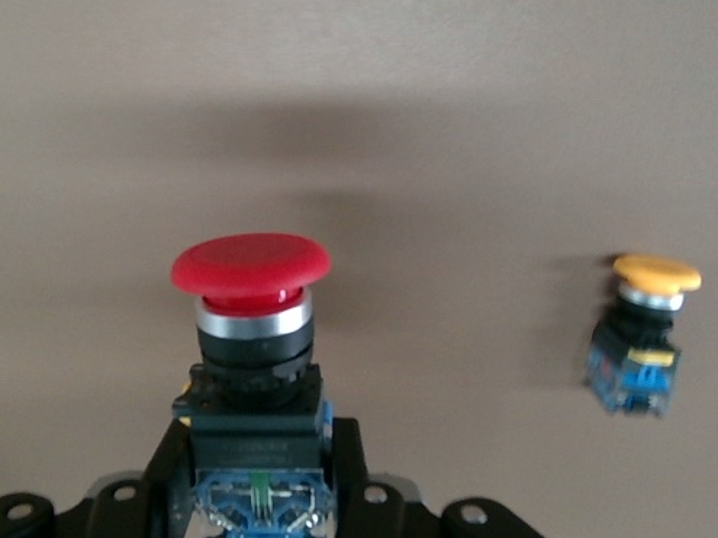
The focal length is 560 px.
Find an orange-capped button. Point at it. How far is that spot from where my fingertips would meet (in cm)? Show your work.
Where the fingertips would meet: at (268, 451), depth ≈ 16.4 cm
Orange-capped button: at (643, 334), depth ≈ 28.5 cm
Forward = object depth − fingertip depth = 28.5 − 16.4 = 12.1 cm
Right of the fingertips ≈ 18.4 cm
Down from the fingertips ≈ -1.5 cm
Distance = √(forward² + right² + down²) = √(12.1² + 18.4² + (-1.5)²) = 22.1 cm
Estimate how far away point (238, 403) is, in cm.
13.9
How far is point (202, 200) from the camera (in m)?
0.302
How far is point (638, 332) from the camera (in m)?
0.286
